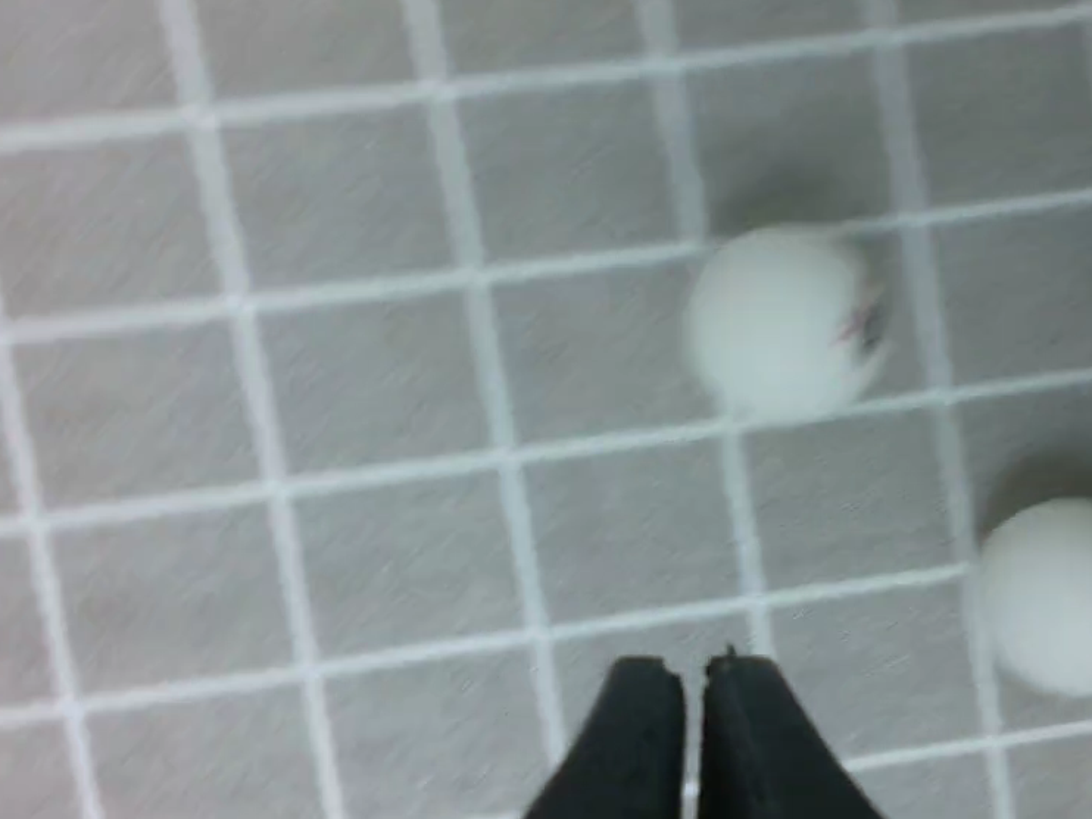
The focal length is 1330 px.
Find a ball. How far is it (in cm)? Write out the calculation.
Location: (1070, 574)
Opposite edges: (1060, 501), (1090, 696)
Apparent span = sqrt((1090 - 1060)^2 + (696 - 501)^2) = 197 px
Actual span: about 3.8 cm
Depth = focal length * actual span / apparent span = 1330 * 3.8 / 197 = 25.7 cm
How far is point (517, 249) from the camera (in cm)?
26.9
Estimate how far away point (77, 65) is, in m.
0.26
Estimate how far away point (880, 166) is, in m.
0.28
